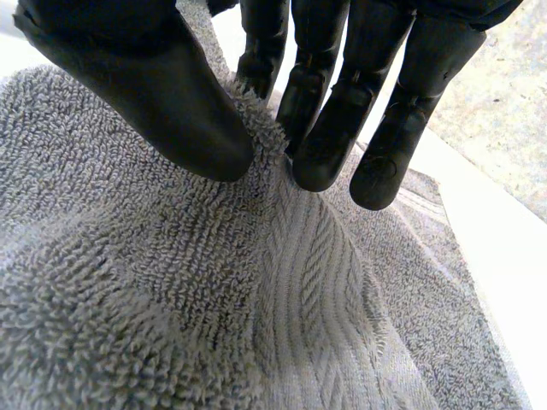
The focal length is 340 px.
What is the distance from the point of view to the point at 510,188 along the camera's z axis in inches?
20.54

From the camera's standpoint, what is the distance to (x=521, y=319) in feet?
0.977

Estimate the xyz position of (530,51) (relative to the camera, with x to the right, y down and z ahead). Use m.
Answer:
(0.394, -0.228, 0.506)

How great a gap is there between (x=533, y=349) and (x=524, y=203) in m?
0.309

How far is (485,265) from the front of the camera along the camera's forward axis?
0.340 metres

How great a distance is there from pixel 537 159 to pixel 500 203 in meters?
0.101

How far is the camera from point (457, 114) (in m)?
0.594

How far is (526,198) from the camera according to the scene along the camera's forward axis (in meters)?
0.503

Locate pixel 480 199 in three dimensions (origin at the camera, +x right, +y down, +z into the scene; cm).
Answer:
(28.6, -0.4, 45.5)

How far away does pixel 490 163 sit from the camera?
0.547 meters

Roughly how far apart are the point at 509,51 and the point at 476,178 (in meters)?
0.212

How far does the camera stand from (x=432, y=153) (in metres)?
0.529

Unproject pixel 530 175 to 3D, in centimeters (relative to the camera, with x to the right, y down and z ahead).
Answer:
(39.1, -4.0, 50.1)

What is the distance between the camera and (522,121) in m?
0.512

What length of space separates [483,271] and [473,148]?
12.56 inches

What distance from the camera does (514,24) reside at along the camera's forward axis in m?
0.526
